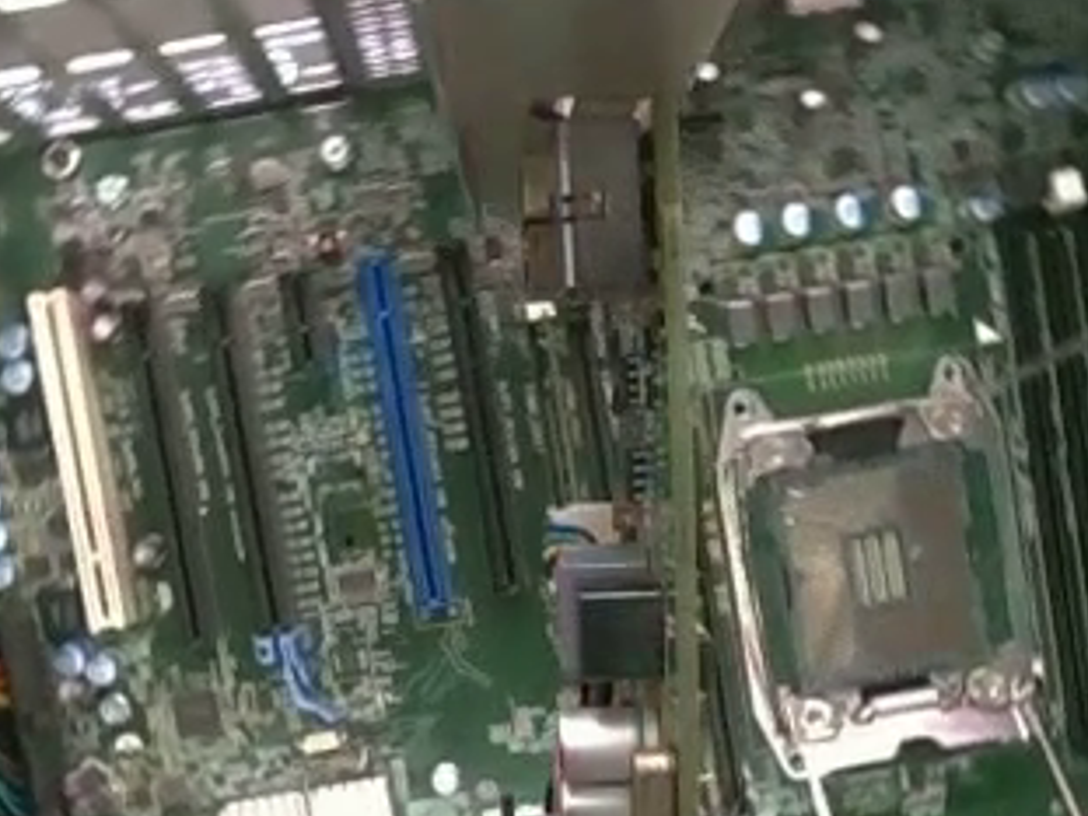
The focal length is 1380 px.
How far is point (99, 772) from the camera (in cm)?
36.1
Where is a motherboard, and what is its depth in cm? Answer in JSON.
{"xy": [292, 457], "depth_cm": 35.8}
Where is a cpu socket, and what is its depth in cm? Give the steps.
Pixel: (869, 520)
Endpoints: (851, 412), (904, 747)
Apparent size = sqrt((904 - 851)**2 + (747 - 412)**2) = 339 px
Physical size ~ 8.8 cm
Depth = focal length * physical size / apparent size = 1380 * 8.8 / 339 = 35.8 cm
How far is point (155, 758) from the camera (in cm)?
36.1
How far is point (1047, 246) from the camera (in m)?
0.355
